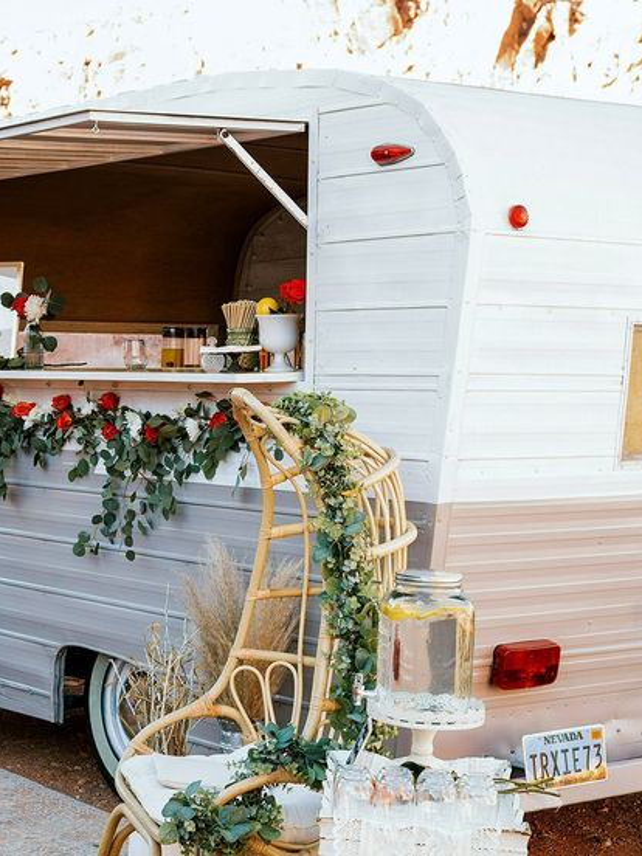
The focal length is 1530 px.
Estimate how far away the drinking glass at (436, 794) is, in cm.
321.3
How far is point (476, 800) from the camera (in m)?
3.221
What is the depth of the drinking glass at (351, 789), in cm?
327.0
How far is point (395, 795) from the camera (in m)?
3.234
